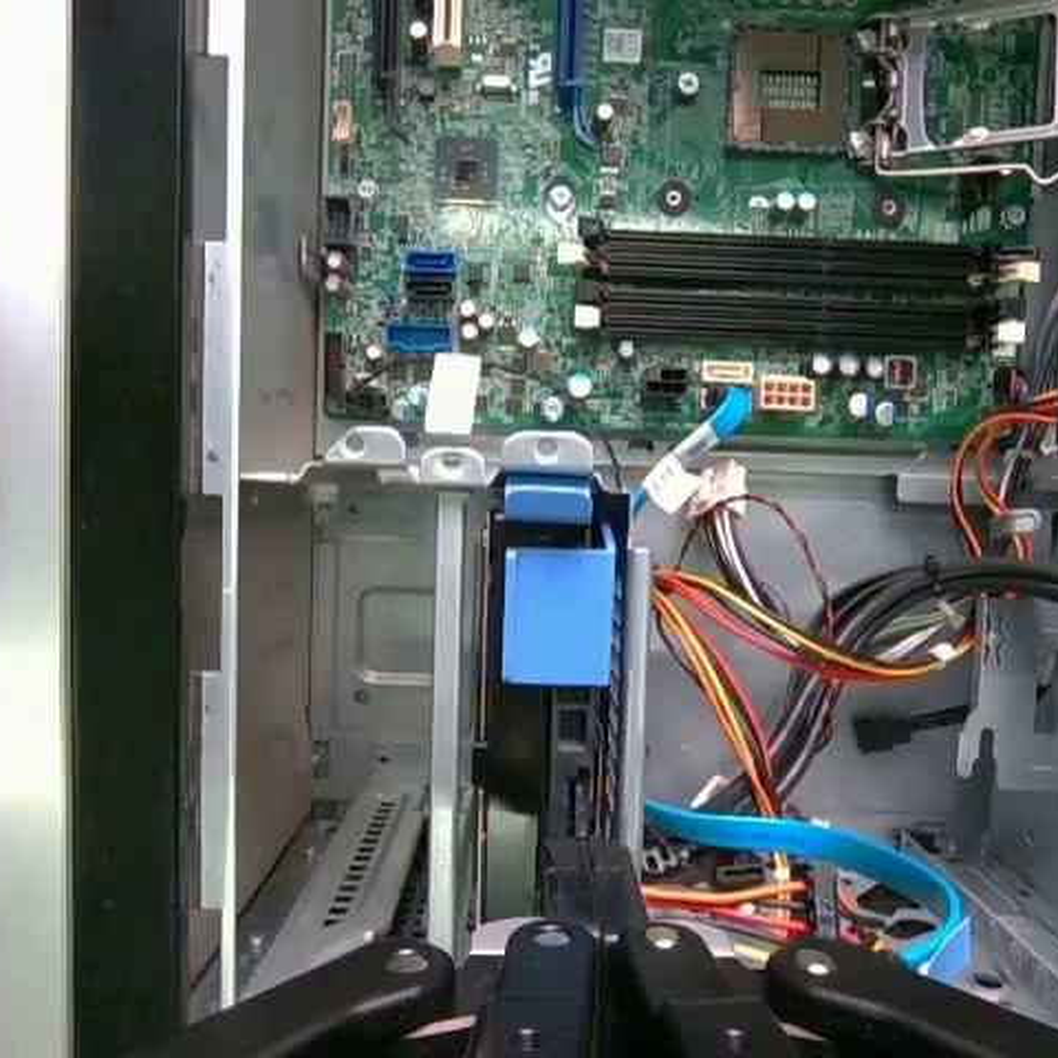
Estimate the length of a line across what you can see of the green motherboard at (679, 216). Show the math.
Real size ≈ 24.3 cm
Opposite edges: (326, 206), (1031, 226)
Size in the image = √((1031 − 326)² + (226 − 206)²) = 705 px
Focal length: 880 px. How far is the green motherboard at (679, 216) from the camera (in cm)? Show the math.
Distance from the camera = focal length × real size / size in the image = 880 × 24.3 / 705 = 30.3 cm
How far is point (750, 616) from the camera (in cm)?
25.1
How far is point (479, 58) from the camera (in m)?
0.295
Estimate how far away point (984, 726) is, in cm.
26.8
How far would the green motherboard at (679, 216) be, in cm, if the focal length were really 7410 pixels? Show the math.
Distance from the camera = focal length × real size / size in the image = 7410 × 24.3 / 705 = 255.4 cm
